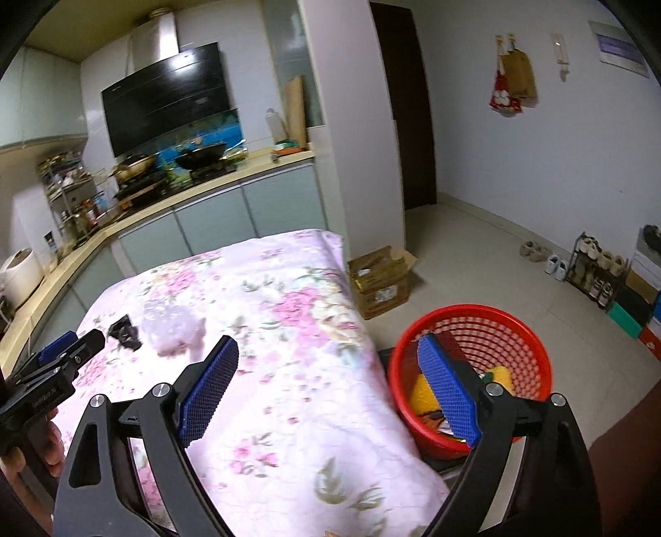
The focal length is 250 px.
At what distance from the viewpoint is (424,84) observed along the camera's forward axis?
1695mm

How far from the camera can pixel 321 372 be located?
10.05 inches

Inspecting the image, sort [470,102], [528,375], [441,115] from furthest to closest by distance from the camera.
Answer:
1. [441,115]
2. [470,102]
3. [528,375]

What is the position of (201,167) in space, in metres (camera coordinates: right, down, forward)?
(-0.713, -0.583, 1.217)

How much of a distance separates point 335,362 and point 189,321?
0.694 ft

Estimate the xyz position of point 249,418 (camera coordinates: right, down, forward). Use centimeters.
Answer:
(-8.0, 15.1, 22.0)

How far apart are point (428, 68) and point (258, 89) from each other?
1.49 metres

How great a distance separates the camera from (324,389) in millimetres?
237

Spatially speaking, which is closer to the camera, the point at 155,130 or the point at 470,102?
the point at 155,130

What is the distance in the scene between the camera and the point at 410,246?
171.3cm

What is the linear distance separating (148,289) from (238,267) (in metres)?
0.24

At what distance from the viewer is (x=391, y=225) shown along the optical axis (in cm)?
122.3

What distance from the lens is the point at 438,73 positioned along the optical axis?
1530 millimetres

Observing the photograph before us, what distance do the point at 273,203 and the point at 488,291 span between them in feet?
4.07

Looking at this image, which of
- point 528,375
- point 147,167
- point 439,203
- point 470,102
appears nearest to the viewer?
point 528,375

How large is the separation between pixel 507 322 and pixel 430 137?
2.27 metres

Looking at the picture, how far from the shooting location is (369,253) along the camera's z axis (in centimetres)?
125.4

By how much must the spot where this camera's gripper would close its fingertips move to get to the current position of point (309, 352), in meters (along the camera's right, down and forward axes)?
(-0.023, 0.056, 0.153)

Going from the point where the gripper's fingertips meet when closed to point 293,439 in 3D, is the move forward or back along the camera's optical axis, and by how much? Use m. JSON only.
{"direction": "forward", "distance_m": 0.066}

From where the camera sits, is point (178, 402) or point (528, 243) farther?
point (528, 243)

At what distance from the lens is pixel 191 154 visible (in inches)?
41.30

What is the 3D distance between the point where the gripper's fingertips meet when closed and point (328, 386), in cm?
13.6

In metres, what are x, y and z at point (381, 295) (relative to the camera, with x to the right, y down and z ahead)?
(0.253, 0.117, 1.194)

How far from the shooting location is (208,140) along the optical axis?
4.547ft

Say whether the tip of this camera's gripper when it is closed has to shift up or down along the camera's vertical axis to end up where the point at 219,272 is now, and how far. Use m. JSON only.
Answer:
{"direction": "up", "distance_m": 0.035}

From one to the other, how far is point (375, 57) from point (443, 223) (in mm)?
1465

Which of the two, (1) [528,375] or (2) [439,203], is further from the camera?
(2) [439,203]
